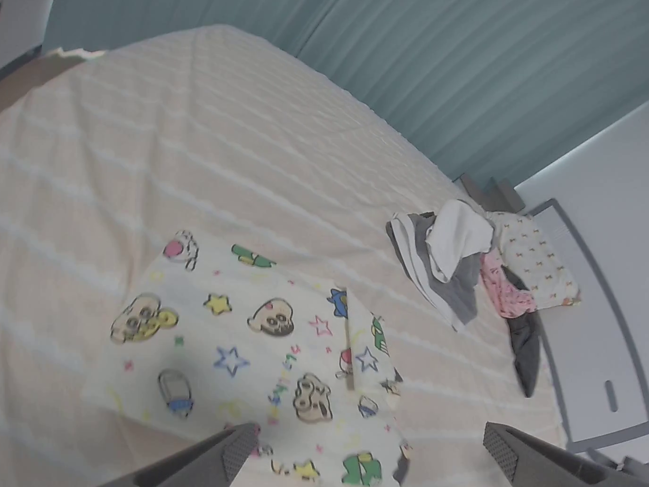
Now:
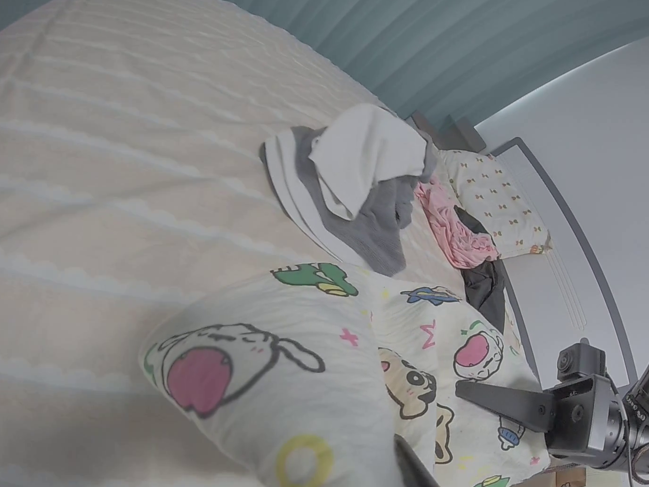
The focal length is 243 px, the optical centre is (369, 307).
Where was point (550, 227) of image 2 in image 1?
[580, 283]
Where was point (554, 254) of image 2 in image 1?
[583, 306]
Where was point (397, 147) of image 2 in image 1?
[476, 235]
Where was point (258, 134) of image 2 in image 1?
[384, 215]
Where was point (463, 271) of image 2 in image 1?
[508, 320]
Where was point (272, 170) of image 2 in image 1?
[400, 246]
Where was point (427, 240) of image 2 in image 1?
[482, 294]
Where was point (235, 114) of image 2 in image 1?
[367, 197]
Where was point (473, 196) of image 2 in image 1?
[514, 254]
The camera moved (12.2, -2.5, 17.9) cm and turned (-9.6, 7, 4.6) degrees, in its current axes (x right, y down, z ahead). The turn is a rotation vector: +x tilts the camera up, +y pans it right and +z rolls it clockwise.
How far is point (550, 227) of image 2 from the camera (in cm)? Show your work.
In image 1: (580, 283)
Lens distortion: too large to triangulate
Depth by eye ≈ 100.4 cm
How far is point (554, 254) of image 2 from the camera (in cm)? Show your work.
In image 1: (583, 306)
Lens distortion: too large to triangulate
Depth by eye ≈ 98.3 cm
